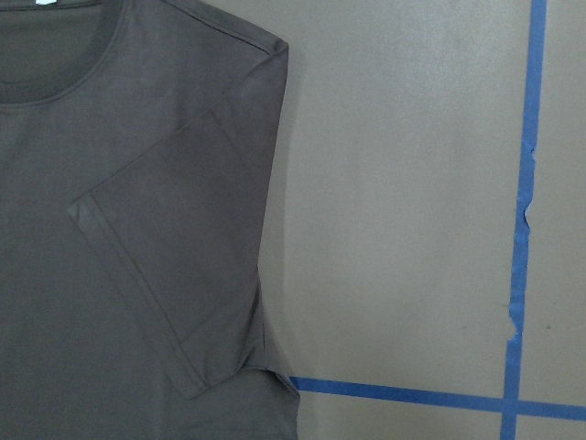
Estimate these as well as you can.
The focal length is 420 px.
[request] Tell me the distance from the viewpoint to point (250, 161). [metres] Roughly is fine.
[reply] The distance from the camera to point (250, 161) is 0.31 metres.
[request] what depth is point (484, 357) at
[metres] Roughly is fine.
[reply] The range from the camera to point (484, 357) is 0.29 metres.
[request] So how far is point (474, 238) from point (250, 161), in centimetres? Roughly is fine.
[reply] The real-world distance between point (474, 238) and point (250, 161) is approximately 17 centimetres.
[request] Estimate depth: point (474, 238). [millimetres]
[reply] Relative to the camera, point (474, 238) sits at a depth of 292 millimetres.
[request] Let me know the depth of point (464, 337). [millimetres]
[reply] The z-distance from the camera to point (464, 337) is 292 millimetres.
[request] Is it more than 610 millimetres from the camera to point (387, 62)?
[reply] No.
